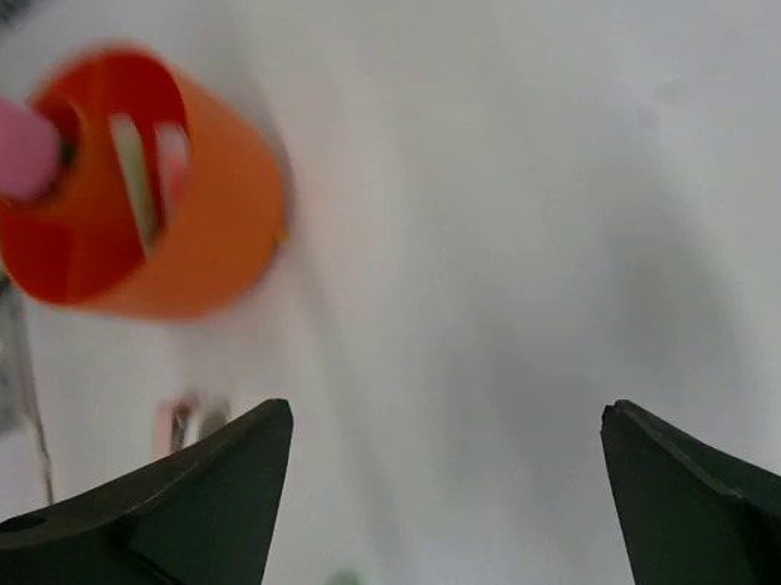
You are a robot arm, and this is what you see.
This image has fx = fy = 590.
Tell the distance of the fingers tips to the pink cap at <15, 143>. About 254 mm from the pink cap at <15, 143>.
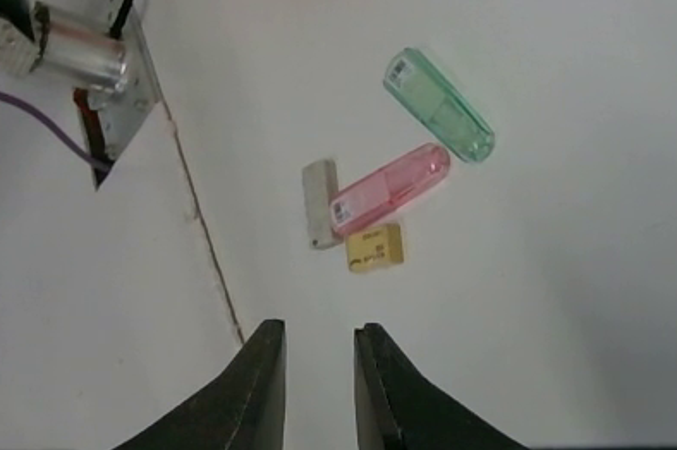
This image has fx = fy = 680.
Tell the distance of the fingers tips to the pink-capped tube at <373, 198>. About 249 mm from the pink-capped tube at <373, 198>.
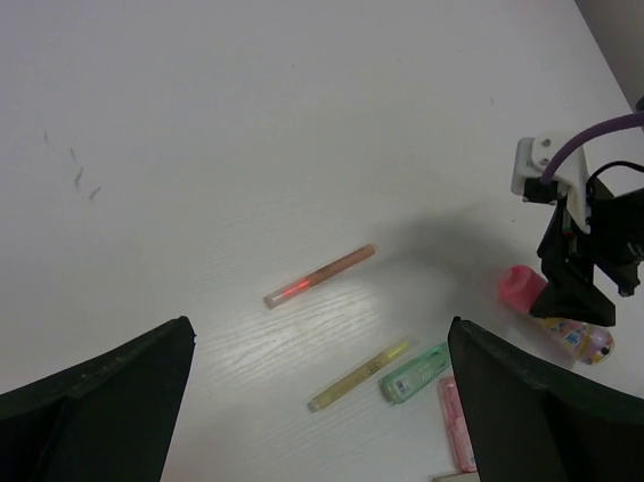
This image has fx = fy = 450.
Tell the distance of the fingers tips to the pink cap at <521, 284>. About 364 mm from the pink cap at <521, 284>.
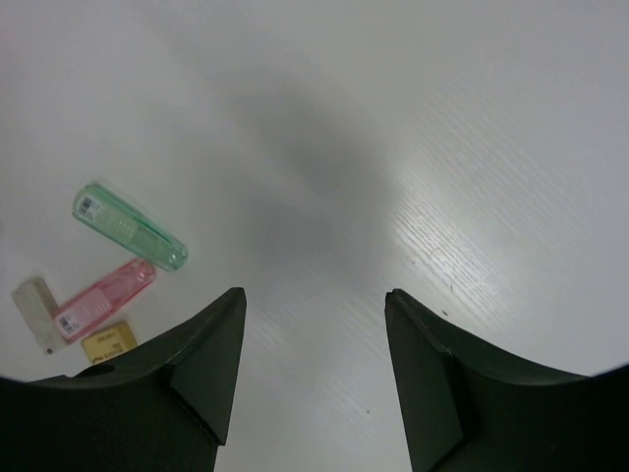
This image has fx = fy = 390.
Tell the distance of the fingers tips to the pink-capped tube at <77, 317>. About 216 mm from the pink-capped tube at <77, 317>.
